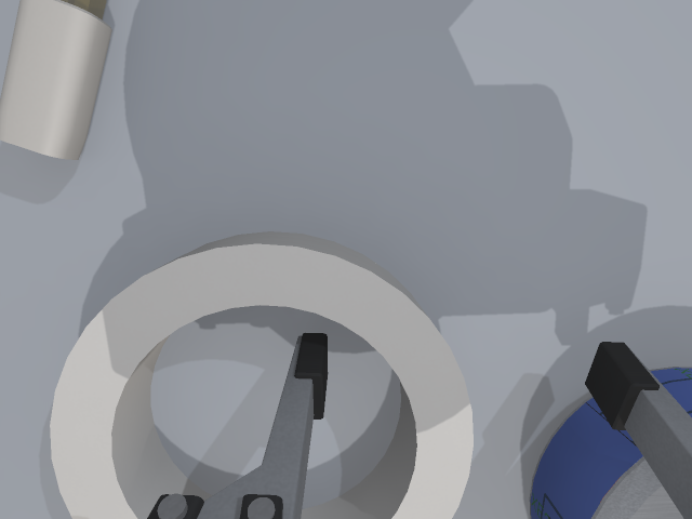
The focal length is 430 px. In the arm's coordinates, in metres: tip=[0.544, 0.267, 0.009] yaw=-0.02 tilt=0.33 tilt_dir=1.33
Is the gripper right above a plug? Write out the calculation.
Plug: at (53, 76)
Where the gripper would land: (446, 343)
Offset right in the picture ≈ -0.099 m
Offset up in the picture ≈ 0.070 m
Picture right, in the arm's axes = (cos(yaw), sin(yaw)) = (cos(-0.02), sin(-0.02)) = (1.000, -0.020)
Picture up, in the arm's axes = (-sin(yaw), cos(yaw)) = (0.020, 1.000)
Move = offset right × picture right + offset up × picture up = -0.099 × (1.000, -0.020) + 0.070 × (0.020, 1.000) = (-0.098, 0.072) m
Target = tip + move = (0.544, 0.267) + (-0.098, 0.072) = (0.446, 0.339) m
Length of the move = √((-0.098)² + 0.072²) = 0.122 m
Lined up (within 0.02 m)? 0.122 ≥ 0.02, so no
